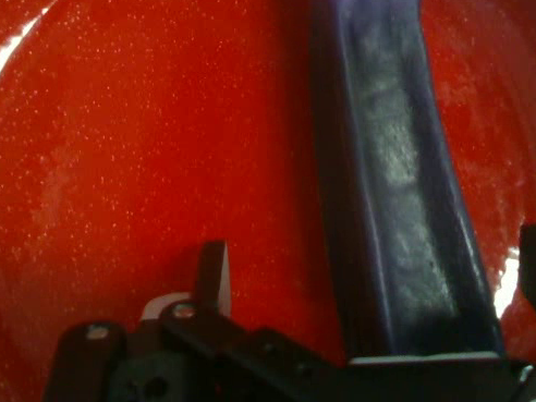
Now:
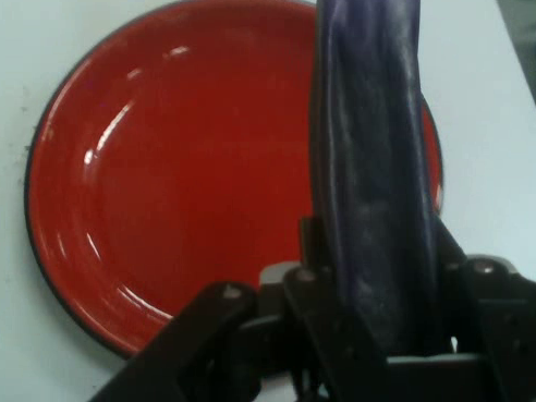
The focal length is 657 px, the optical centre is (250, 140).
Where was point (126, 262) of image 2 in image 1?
[2, 280]
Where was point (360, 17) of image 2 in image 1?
moved
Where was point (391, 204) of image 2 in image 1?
moved
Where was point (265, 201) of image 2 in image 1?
[305, 261]
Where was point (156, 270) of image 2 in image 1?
[51, 319]
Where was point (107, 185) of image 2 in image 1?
[23, 113]
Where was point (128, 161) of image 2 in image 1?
[80, 82]
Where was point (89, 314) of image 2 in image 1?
out of view
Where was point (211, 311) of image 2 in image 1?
on the gripper
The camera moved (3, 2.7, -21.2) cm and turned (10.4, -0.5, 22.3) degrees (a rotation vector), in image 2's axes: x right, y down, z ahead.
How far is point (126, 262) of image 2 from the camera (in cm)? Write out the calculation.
In image 1: (2, 280)
Lens distortion: small
Corrected for the turn = (2, 280) rotated by (-10.4, 0.5, -22.3) degrees = (91, 499)
Shift in y = 499 - 262 = 237 px
Pixels from centre = 499 - 140 = 359 px
Depth = (focal length · move down - pixels from centre · move ahead) / shift = (657 · 2.7 - 359 · (-21.2)) / 237 = (1773.9 - (-7610.8)) / 237 = 9384.7 / 237 = 39.6 cm
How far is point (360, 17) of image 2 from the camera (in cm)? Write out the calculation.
In image 1: it moved, so can't triangulate
Depth ≈ 16.7 cm
